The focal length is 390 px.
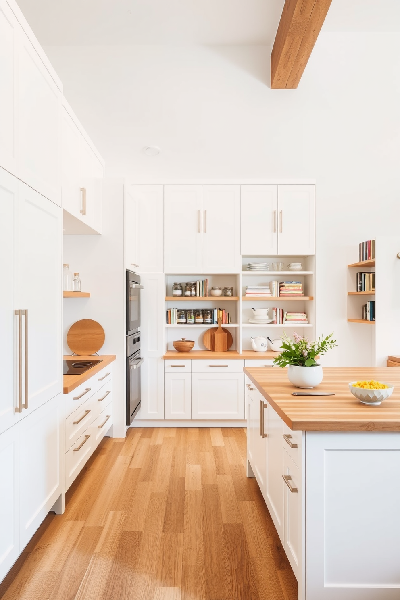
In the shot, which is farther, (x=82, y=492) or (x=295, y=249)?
(x=295, y=249)

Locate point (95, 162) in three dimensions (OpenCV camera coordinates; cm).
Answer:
(-96, -126, 355)

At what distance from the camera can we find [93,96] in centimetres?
351

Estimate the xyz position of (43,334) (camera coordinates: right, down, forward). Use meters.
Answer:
(-0.84, 0.18, 2.08)

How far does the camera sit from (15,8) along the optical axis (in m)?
1.70

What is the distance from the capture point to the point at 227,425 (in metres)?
4.09

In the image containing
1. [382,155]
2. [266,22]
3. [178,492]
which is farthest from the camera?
[382,155]

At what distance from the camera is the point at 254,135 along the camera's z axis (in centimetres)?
388

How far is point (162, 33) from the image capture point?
125 inches

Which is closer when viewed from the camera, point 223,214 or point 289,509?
point 289,509

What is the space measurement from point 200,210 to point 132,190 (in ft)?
2.42

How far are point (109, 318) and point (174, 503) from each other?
1.75 meters

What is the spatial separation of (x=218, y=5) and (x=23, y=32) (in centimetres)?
180

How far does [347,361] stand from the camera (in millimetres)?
4285

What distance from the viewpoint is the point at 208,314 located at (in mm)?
4348

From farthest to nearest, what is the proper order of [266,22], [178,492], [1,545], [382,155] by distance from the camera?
1. [382,155]
2. [266,22]
3. [178,492]
4. [1,545]

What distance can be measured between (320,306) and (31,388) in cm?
320

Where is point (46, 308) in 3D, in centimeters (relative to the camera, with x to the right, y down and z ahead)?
(-84, 5, 210)

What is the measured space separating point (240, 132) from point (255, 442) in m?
2.93

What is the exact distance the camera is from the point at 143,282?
4133 millimetres

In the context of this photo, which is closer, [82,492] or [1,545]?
[1,545]

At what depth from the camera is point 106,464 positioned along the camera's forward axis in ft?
10.1

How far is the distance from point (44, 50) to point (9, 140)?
89.7 inches
